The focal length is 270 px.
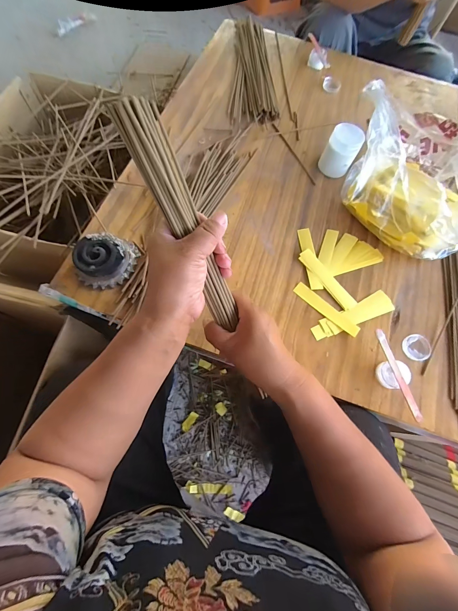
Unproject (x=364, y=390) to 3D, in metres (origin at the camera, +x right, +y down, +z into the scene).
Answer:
(0.188, 0.117, 0.376)

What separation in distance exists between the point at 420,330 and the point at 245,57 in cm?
64.9

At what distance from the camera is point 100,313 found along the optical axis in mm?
385

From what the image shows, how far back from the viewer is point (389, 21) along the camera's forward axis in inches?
30.06

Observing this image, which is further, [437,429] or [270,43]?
[270,43]

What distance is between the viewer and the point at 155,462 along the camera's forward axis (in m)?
0.383

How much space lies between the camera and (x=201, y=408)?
2.456 feet

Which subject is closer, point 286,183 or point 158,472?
point 158,472

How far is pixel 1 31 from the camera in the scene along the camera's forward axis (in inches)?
46.77

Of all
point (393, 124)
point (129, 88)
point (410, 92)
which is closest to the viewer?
point (393, 124)

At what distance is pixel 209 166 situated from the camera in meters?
0.478

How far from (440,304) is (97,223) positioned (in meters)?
0.548

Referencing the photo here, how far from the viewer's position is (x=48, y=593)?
152mm

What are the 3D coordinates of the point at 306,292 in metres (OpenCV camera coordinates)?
(0.120, -0.020, 0.418)

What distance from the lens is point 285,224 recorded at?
1.526 feet

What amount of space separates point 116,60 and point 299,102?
44.75 inches

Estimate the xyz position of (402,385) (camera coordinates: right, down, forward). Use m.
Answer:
(0.226, 0.105, 0.355)

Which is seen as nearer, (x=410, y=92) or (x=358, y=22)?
(x=410, y=92)

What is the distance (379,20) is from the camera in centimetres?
76.5

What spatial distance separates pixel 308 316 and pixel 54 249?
0.422 metres

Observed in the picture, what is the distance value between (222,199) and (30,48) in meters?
1.435

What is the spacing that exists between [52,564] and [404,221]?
21.05 inches

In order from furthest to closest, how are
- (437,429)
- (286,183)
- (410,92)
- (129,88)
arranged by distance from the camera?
(129,88)
(410,92)
(286,183)
(437,429)
